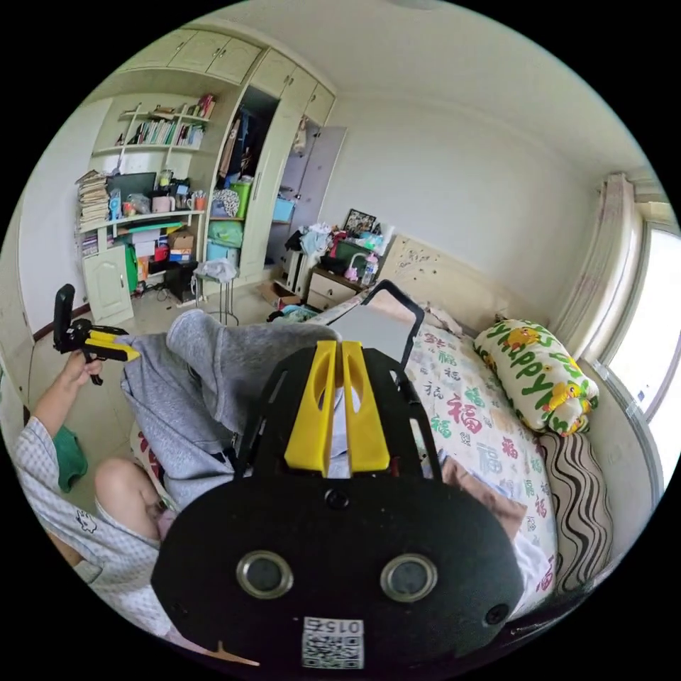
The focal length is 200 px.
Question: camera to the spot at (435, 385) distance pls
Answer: It's about 97.1 cm away.

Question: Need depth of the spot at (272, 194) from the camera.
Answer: Estimated at 187.0 cm.

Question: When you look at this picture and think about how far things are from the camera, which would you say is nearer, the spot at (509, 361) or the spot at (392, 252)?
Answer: Should be the spot at (509, 361).

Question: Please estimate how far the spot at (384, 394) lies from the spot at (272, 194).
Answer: Roughly 265.5 cm.

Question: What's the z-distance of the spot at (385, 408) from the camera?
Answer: Close to 7.7 cm.

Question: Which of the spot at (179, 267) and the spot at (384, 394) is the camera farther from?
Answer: That's the spot at (179, 267).

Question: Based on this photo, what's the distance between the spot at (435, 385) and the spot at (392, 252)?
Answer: roughly 163.3 cm

